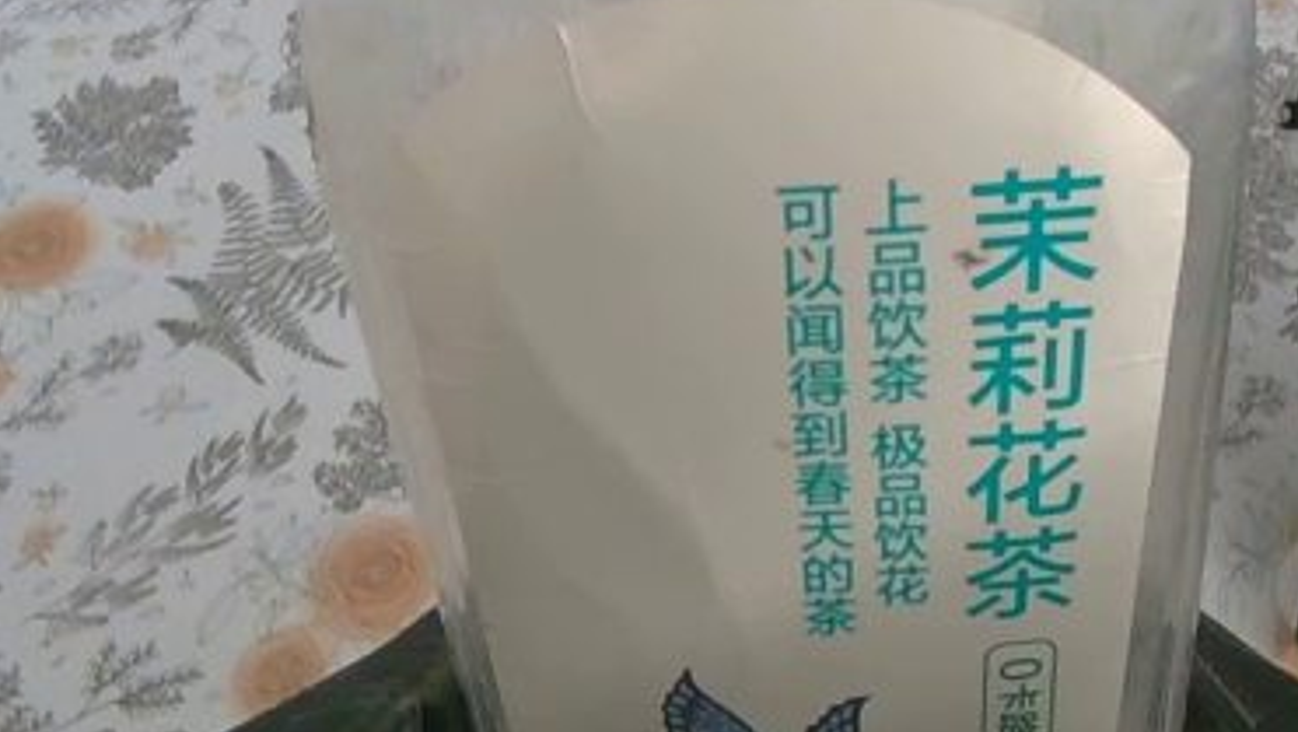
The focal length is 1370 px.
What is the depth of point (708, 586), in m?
0.09
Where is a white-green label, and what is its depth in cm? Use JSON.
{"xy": [792, 278], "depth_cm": 8.2}
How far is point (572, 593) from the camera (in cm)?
9.5
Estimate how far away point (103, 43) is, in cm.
55.8
